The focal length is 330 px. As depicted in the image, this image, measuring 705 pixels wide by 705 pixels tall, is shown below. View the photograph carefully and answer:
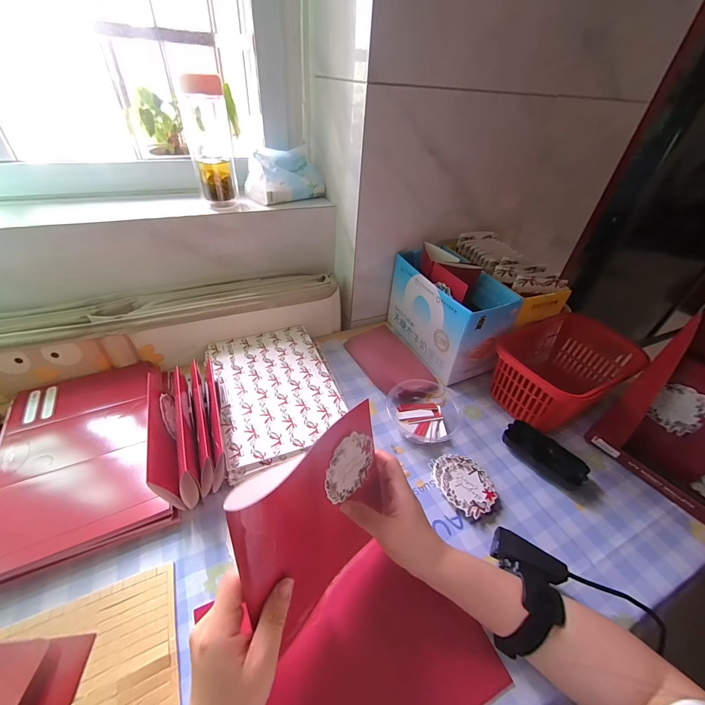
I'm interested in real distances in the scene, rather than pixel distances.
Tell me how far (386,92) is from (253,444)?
0.513 metres

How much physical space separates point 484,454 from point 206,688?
0.407m

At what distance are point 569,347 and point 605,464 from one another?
218mm

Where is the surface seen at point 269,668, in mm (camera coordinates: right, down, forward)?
(-58, 221, 229)

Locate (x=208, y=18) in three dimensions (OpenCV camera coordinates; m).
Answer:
(-0.310, -0.720, 0.708)

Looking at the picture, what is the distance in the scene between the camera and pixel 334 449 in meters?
0.299

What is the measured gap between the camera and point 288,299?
594mm

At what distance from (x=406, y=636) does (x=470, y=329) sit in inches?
15.33

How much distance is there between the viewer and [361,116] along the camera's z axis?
0.472 m

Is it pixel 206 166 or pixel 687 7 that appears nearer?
pixel 206 166

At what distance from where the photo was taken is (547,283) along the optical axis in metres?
0.554

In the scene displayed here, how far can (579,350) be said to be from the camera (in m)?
0.606

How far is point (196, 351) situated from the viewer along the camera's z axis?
580 millimetres

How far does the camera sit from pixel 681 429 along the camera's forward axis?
426mm

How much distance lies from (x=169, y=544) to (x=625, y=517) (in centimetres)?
57.3

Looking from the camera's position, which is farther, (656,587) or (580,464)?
(580,464)

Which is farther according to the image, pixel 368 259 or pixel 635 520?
pixel 368 259

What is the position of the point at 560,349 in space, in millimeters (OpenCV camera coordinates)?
(402, -5, 632)

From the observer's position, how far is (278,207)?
2.019 feet

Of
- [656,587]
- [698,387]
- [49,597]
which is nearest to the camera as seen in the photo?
[49,597]

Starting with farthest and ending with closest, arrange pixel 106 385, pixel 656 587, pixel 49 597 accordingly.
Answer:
pixel 106 385, pixel 656 587, pixel 49 597

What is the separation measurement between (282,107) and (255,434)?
0.597m

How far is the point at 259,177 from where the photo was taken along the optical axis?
576 mm
